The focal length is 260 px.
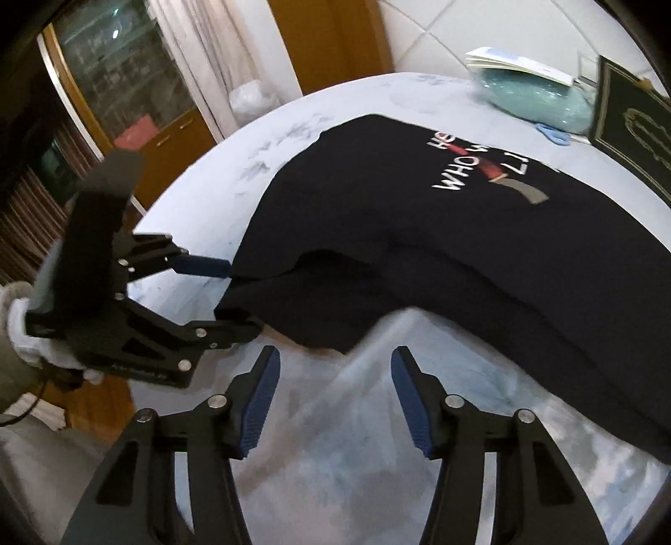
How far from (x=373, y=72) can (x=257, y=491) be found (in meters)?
1.003

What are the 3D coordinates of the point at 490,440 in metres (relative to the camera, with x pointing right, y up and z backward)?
(0.051, -0.051, -0.060)

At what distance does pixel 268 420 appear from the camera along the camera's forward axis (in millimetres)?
145

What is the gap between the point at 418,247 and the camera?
0.572ft

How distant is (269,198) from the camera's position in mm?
243

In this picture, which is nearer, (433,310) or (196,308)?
(433,310)

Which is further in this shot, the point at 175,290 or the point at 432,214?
the point at 175,290

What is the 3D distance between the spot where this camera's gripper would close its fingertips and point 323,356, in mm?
35

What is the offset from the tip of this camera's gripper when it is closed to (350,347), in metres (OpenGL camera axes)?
(0.011, -0.004, -0.031)

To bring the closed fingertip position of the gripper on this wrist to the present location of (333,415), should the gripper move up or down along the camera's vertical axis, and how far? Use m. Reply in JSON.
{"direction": "down", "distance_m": 0.042}

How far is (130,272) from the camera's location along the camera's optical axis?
15.4 cm

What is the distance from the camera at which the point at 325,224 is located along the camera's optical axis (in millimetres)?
205

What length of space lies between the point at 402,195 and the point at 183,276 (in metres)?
0.239

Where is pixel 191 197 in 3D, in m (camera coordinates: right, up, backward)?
(-0.236, 0.143, -0.366)

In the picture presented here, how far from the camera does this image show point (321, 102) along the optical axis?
1.566 ft

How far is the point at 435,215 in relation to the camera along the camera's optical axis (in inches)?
7.12

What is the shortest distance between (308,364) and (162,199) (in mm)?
471

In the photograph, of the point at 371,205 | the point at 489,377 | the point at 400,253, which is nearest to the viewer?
the point at 489,377

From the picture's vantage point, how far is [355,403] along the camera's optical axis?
5.50 inches

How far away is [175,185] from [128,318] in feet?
1.429

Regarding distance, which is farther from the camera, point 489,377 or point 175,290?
point 175,290

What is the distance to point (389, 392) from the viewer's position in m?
0.138

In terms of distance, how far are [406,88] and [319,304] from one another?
548 mm

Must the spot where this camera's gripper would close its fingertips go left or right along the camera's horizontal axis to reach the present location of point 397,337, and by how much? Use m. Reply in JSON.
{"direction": "right", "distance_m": 0.040}

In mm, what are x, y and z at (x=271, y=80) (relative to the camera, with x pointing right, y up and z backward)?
(-346, 1162, -1102)

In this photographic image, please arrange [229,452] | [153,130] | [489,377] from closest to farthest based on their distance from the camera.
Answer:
[229,452], [489,377], [153,130]

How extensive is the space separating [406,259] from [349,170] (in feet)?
0.400
